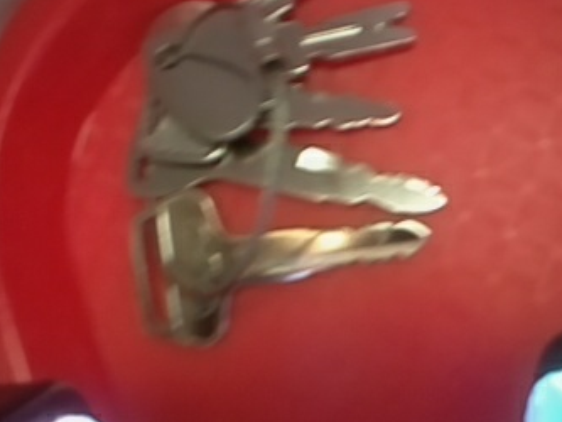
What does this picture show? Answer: It shows a bunch of metal keys lying on a red surface, seen from close up.
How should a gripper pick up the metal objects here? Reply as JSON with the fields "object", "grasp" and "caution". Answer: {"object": "bunch of keys", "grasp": "pinch the wide head of a key and lift slowly", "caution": "the others may swing or slide as the bunch is lifted"}
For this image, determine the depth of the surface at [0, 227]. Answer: 108mm
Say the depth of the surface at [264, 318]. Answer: 103mm
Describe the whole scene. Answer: Several silvery and brassy metal keys lie together on a smooth red surface that seems to have a curved rim on the left. Their blades point to the right, and the image is a little blurry. Dark shapes, probably the gripper's fingers, show at the lower corners.
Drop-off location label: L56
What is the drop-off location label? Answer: The drop-off location label is L56.
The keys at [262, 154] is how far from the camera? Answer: 104mm
